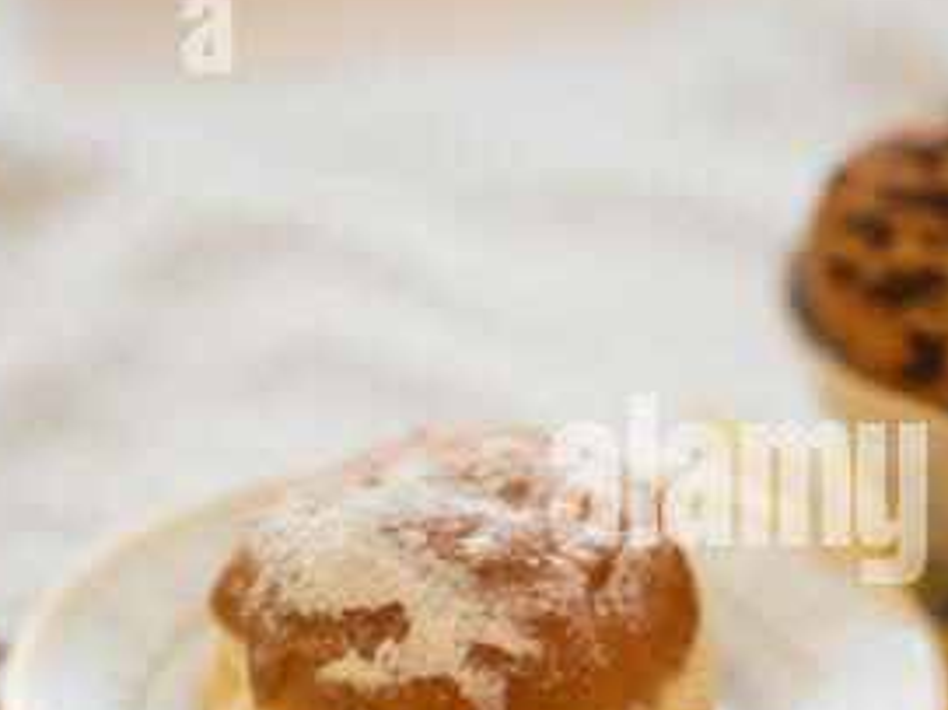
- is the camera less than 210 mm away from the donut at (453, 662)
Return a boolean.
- False
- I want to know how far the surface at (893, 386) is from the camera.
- Roughly 474 mm.
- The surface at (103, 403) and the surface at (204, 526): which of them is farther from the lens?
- The surface at (103, 403) is further away.
